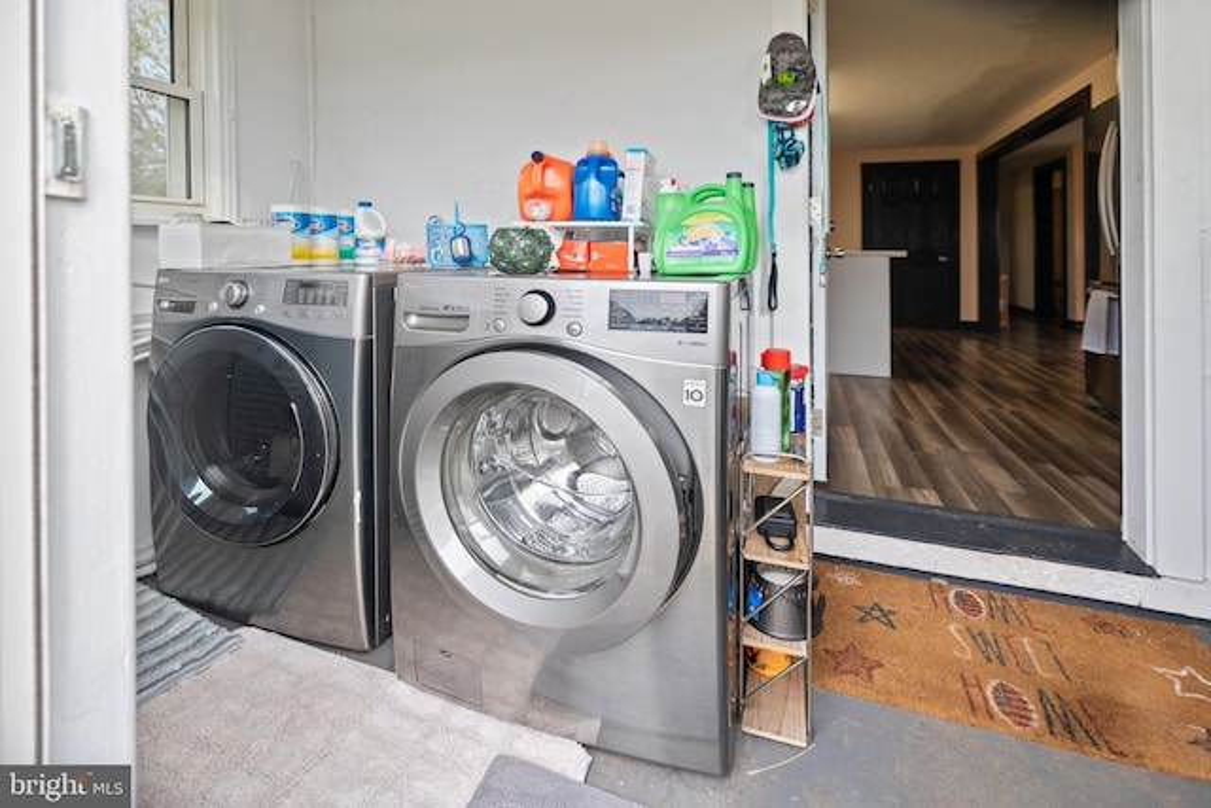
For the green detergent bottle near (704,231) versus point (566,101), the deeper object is point (566,101).
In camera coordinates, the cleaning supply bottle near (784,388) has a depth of one hundred ninety centimetres.
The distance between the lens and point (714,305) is one hundred fifty-six centimetres.
